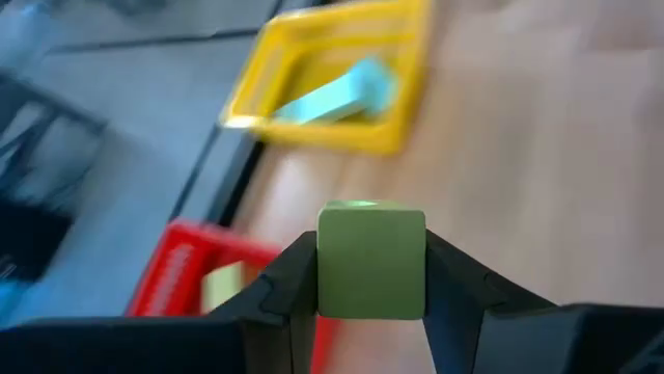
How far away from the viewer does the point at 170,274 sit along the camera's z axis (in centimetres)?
26.7

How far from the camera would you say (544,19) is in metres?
0.246

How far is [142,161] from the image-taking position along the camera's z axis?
212.5 centimetres

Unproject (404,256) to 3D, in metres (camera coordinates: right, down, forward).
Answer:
(0.018, 0.017, 0.087)

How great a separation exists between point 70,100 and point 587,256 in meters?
3.808

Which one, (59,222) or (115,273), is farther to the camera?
(59,222)

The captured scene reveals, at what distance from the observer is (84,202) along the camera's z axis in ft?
7.501

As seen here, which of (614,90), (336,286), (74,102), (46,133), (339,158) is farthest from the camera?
(74,102)

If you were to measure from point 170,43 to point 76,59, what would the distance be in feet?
4.559

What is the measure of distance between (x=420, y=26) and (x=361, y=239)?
20.6 centimetres

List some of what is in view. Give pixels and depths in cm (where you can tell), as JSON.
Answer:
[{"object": "yellow-green block", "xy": [221, 286], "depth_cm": 25.0}, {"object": "yellow bin", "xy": [332, 77]}, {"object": "yellow-green cube", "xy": [370, 259], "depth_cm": 8.7}, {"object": "red bin", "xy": [197, 281], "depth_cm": 28.5}]

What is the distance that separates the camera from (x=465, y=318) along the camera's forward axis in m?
0.067

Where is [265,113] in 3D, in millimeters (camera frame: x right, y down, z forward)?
(-65, -72, 315)

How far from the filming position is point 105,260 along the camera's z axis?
1924 millimetres

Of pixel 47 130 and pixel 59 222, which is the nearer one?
pixel 59 222

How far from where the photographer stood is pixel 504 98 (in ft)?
0.780

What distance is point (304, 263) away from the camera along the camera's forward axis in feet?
0.266

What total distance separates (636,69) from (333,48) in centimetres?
22.3
